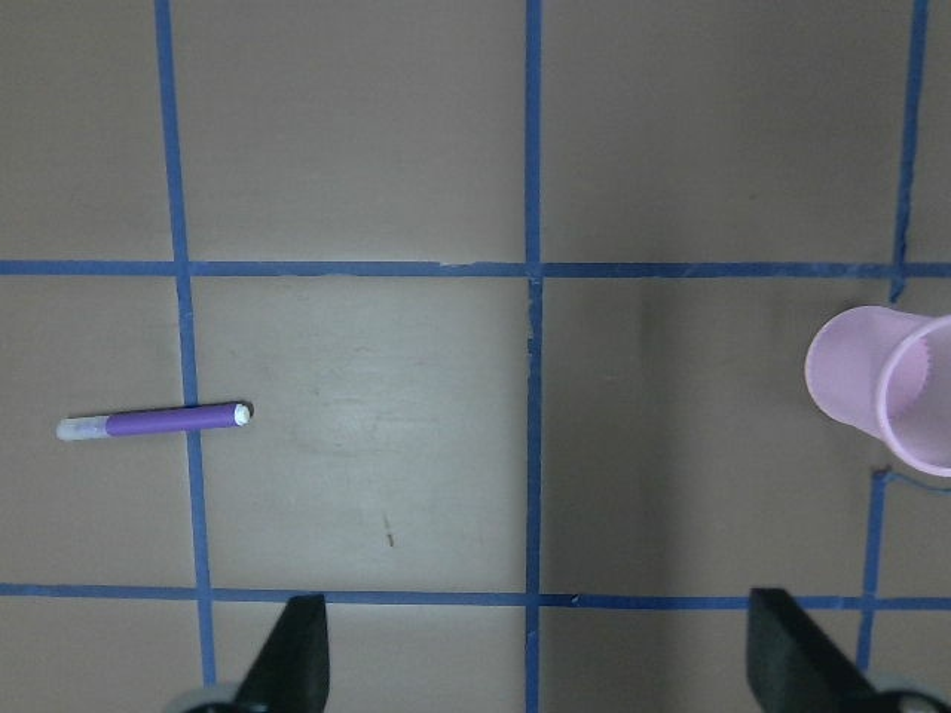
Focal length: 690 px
Prompt: Is the purple pen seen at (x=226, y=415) at a distance of less than 30 in from the tips of the gripper fingers?
A) Yes
B) No
Response: A

Prompt: Which way is the cup seen at (x=880, y=360) from the fingertips, left or right, and how far?
A) right: 8.1 in
B) left: 8.1 in
Response: A

Prompt: Tell me the up/down offset of the cup seen at (x=880, y=360) relative to the end effector's line of sight in the wrist image.
A) down: 1.3 in
B) up: 1.3 in
Response: B

